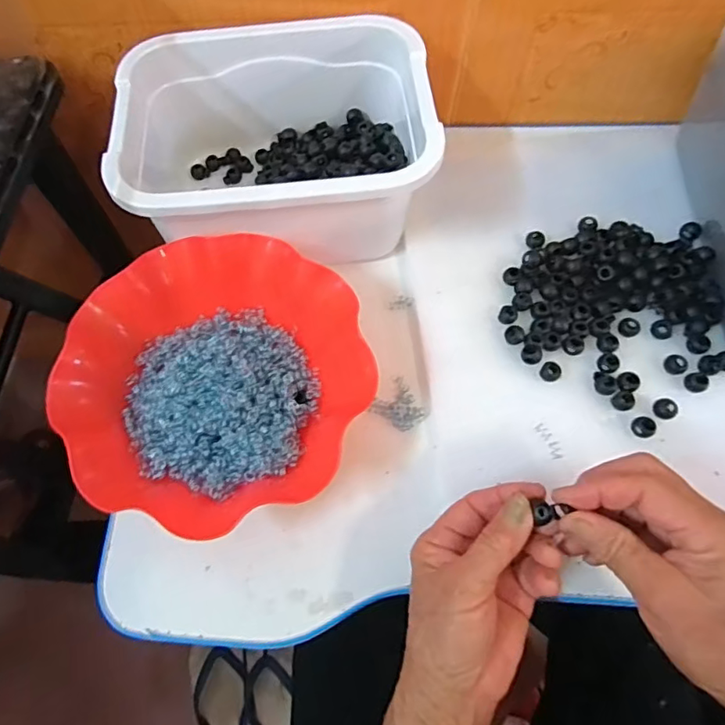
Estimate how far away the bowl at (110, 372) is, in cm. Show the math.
Edge pixels: (46, 386), (379, 386)
True span ≈ 25.5 cm
Apparent span = 379 - 46 = 333 px
Focal length ≈ 530 px
Distance from the camera = focal length × true span / apparent span = 530 × 25.5 / 333 = 40.6 cm
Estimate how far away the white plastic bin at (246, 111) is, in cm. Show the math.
Edge pixels: (108, 140), (445, 140)
True span ≈ 29.5 cm
Apparent span = 445 - 108 = 337 px
Distance from the camera = focal length × true span / apparent span = 530 × 29.5 / 337 = 46.4 cm
